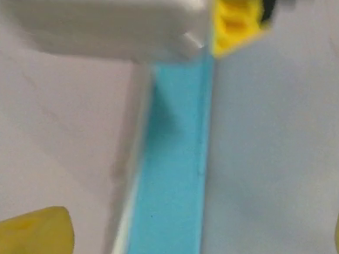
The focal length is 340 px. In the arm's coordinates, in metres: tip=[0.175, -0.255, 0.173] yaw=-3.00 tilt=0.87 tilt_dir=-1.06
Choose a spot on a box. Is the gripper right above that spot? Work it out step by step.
Box: at (171, 193)
Going straight down, the gripper lands at: (297, 220)
Gap right in the picture ≈ -0.023 m
Gap up in the picture ≈ 0.011 m
Picture right, in the arm's axes = (cos(yaw), sin(yaw)) = (cos(-3.00), sin(-3.00)) = (-0.990, -0.141)
Picture up, in the arm's axes = (-sin(yaw), cos(yaw)) = (0.141, -0.990)
Move = gap right × picture right + gap up × picture up = -0.023 × (-0.990, -0.141) + 0.011 × (0.141, -0.990) = (0.024, -0.008) m
New position = tip + move = (0.175, -0.255) + (0.024, -0.008) = (0.199, -0.263) m
Distance to move = √(0.024² + (-0.008)²) = 0.025 m
Lined up (within 0.02 m)? 0.025 ≥ 0.02, so no
